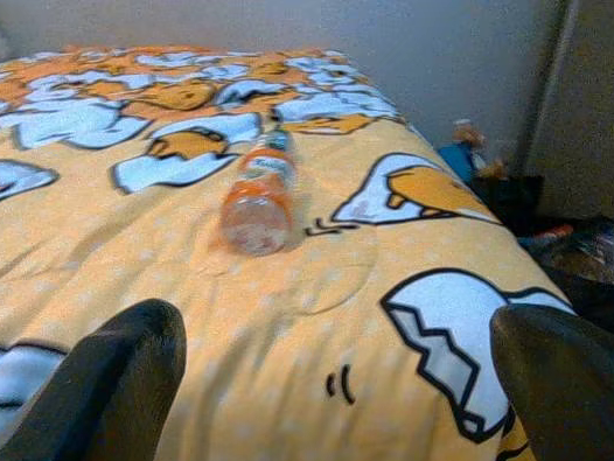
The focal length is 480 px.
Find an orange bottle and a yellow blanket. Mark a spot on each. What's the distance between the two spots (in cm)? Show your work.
Orange bottle: at (257, 207), depth ≈ 35.2 cm
Yellow blanket: at (340, 426), depth ≈ 29.2 cm
Difference in the image plane ≈ 15.4 cm
Depth difference = 35.2 - 29.2 = 6.0 cm
Straight-line distance = √(difference in the image plane² + depth difference²) = √(15.4² + 6.0²) = 16.5 cm
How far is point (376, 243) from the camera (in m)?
0.36
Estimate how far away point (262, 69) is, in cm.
94.1
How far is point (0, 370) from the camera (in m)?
0.29
